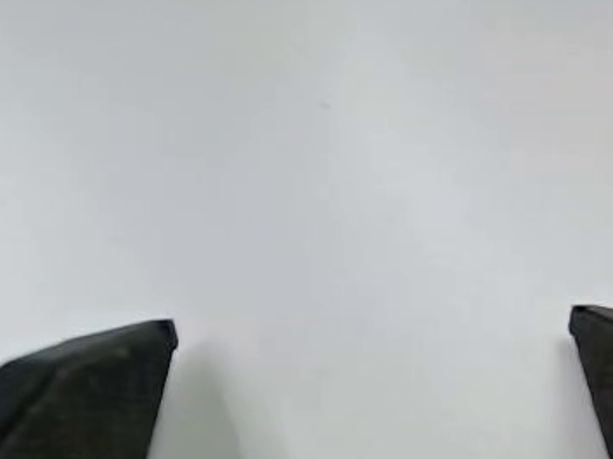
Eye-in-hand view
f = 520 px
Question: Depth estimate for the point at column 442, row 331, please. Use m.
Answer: 0.104 meters

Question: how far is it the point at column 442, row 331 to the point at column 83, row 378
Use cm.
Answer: 6.7 centimeters

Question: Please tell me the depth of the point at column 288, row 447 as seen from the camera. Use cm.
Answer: 9.1 centimeters

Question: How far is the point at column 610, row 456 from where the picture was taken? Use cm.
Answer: 7.9 centimeters

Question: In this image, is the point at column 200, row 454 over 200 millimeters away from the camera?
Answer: nope

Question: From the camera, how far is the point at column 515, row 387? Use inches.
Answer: 3.7 inches

